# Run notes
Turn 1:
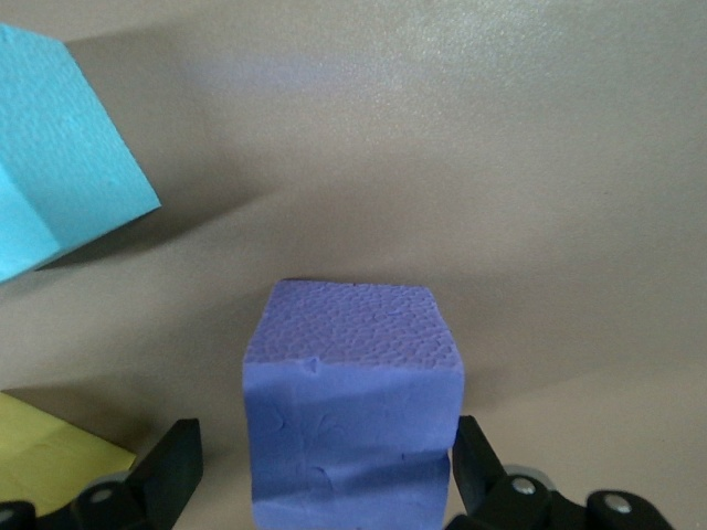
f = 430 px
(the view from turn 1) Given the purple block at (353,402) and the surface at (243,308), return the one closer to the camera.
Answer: the purple block at (353,402)
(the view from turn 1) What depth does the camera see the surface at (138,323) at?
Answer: 16.8 centimetres
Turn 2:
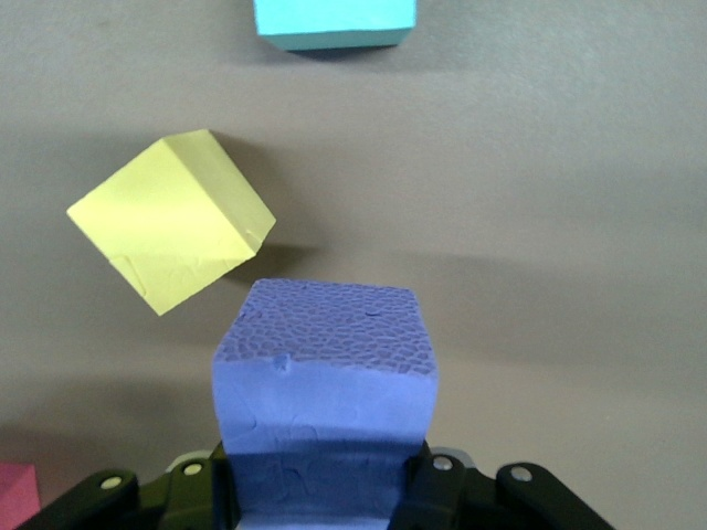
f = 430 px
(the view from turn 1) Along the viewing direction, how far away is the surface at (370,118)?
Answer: 14.5 centimetres
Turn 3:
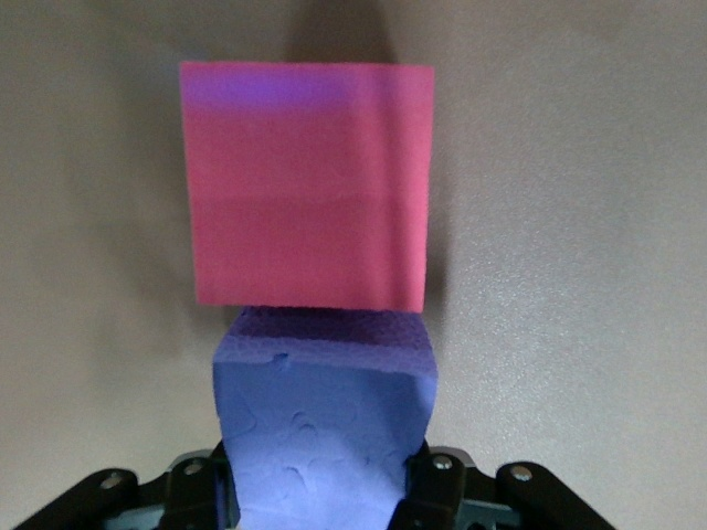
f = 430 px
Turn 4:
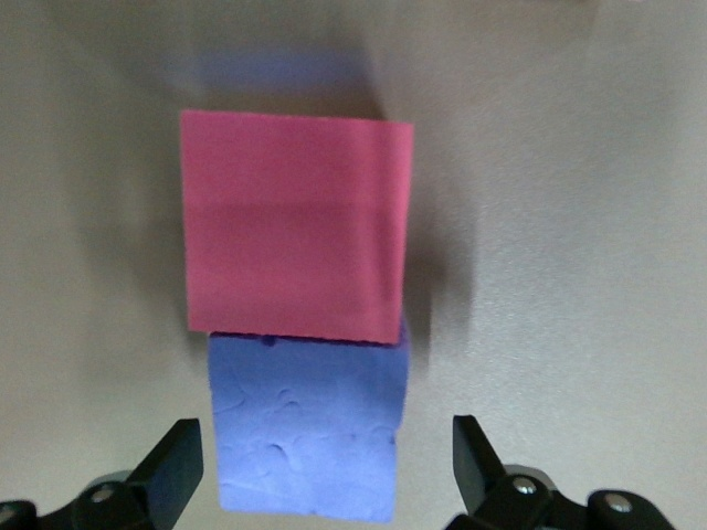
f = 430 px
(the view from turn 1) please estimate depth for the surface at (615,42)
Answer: 13.8 centimetres
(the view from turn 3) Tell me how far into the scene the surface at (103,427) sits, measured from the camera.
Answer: 19.5 centimetres
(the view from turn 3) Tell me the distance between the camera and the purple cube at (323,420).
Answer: 11.3 centimetres
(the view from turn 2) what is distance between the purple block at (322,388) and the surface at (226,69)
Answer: 18.5 centimetres
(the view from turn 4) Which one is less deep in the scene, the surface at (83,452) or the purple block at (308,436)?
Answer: the purple block at (308,436)
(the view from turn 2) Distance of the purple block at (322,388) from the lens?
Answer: 11.0 centimetres
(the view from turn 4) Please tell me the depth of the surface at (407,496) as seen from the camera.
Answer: 19.8 centimetres
